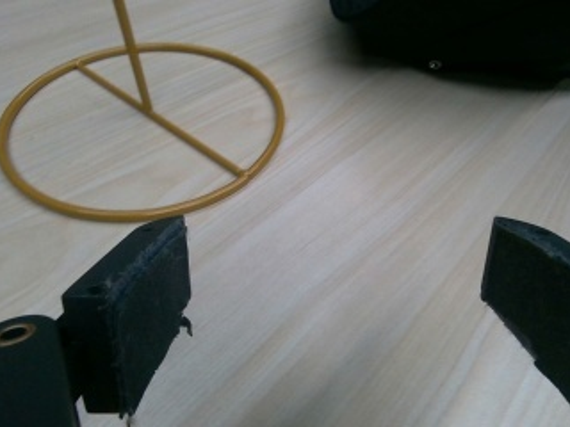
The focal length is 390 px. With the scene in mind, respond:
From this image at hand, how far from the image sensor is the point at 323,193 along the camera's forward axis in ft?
0.673

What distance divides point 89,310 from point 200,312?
10.0 centimetres

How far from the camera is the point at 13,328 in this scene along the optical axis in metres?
0.064

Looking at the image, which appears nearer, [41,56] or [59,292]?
[59,292]

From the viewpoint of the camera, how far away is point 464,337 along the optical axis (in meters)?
0.158

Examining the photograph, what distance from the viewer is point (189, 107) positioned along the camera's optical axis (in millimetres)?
243

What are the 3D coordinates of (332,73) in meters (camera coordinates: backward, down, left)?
(-0.277, -0.101, -0.034)

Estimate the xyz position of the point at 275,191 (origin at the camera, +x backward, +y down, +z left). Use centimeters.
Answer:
(-20.4, -1.2, 0.5)

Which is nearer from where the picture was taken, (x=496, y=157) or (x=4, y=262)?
(x=4, y=262)

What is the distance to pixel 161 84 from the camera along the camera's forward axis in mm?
256

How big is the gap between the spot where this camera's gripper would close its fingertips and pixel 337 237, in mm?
75

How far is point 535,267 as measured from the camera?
78mm

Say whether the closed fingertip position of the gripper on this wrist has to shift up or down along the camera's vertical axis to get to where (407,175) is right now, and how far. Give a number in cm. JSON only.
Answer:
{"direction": "up", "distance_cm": 2.9}

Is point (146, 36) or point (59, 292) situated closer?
point (59, 292)

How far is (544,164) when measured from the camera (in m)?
0.228

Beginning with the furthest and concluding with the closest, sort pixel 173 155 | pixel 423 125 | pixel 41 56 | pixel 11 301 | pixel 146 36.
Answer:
pixel 146 36, pixel 41 56, pixel 423 125, pixel 173 155, pixel 11 301

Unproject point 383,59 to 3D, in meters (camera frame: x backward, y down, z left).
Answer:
(-0.294, -0.119, -0.076)

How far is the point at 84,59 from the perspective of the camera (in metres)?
0.265

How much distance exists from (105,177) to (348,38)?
0.218 m

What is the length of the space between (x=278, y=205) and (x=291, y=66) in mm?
131

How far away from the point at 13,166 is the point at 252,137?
125 mm

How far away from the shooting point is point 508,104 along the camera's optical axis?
0.874 feet

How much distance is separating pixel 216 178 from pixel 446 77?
0.194m

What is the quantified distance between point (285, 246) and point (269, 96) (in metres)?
0.117

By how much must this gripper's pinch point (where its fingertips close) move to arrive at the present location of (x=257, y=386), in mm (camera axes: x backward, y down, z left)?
(-31, 57, 25)

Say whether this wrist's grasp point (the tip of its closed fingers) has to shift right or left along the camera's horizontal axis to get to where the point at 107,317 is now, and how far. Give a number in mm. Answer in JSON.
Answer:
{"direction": "left", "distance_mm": 44}

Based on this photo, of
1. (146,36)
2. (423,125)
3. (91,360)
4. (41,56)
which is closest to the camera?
(91,360)
